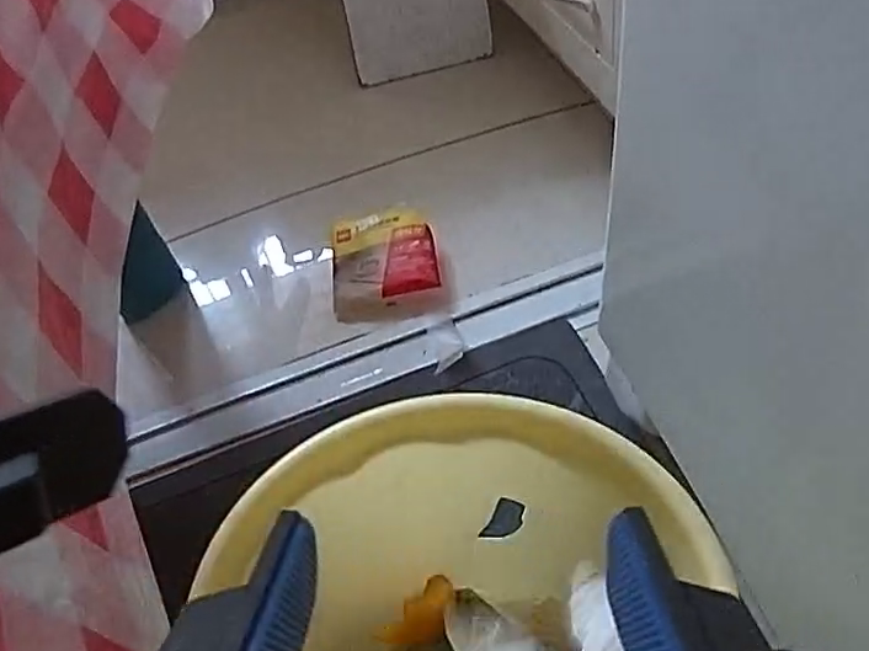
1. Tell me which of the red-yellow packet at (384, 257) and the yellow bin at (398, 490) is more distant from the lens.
The red-yellow packet, I'd say.
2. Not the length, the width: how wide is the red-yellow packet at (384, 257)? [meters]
Looks like 0.102m.
